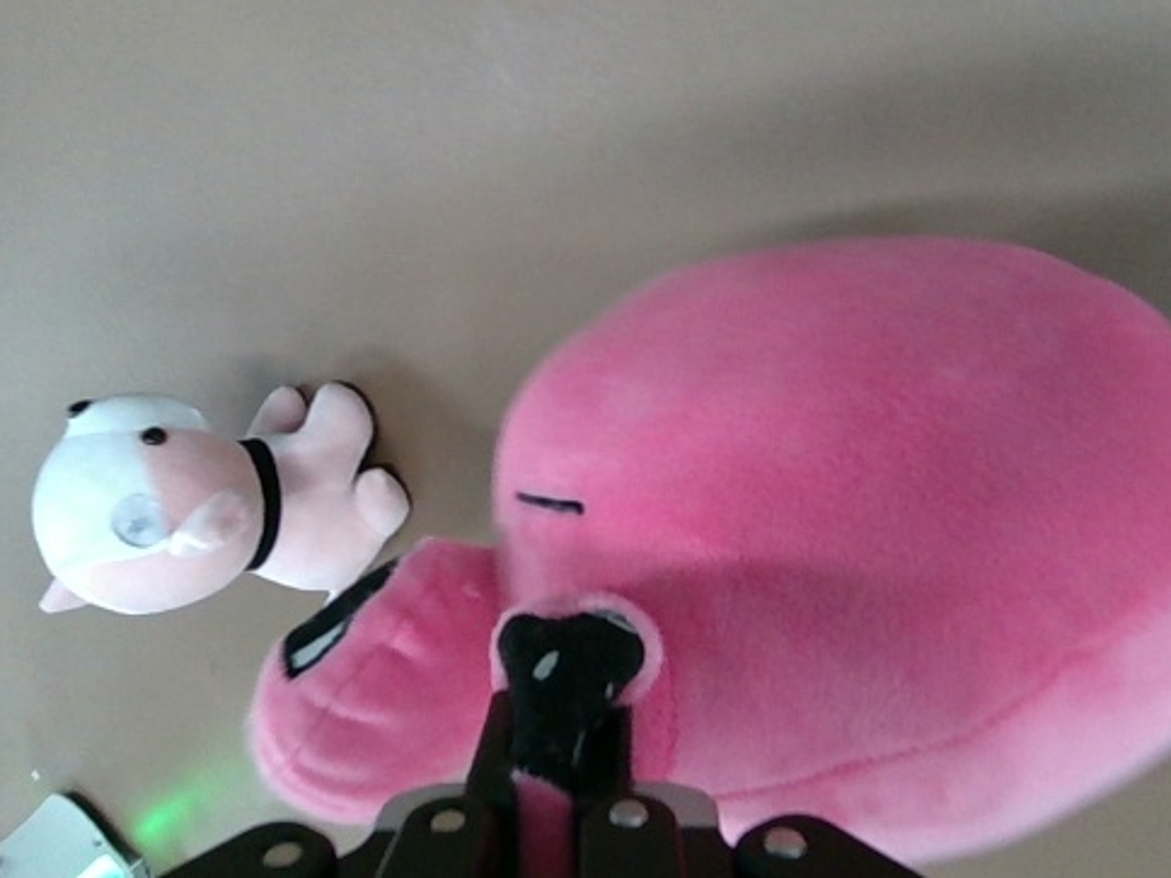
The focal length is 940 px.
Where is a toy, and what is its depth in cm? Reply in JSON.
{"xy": [151, 506], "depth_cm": 43.8}
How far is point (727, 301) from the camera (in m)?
0.26
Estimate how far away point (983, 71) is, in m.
0.32
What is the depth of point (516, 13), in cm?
40.6
